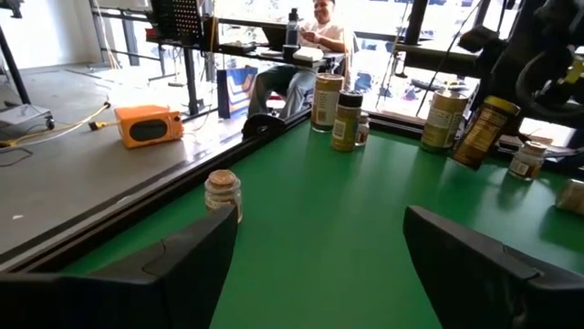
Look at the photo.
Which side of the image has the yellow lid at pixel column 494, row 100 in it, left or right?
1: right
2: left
1: right
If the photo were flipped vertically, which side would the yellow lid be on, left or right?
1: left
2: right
2: right
